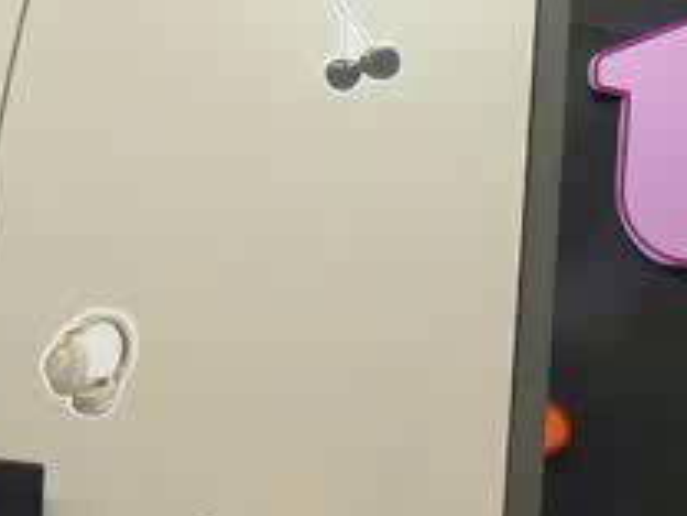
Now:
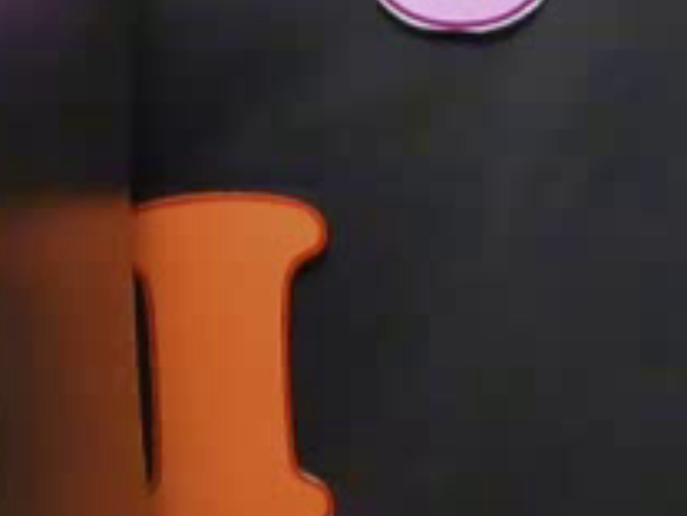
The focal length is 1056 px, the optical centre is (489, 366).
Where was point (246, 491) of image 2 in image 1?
out of view
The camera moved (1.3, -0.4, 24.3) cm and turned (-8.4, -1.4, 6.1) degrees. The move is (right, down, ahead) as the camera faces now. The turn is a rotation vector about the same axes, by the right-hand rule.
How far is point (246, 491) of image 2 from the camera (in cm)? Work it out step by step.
Same point in image 1: out of view, so can't triangulate
Depth by eye ≈ 40.1 cm
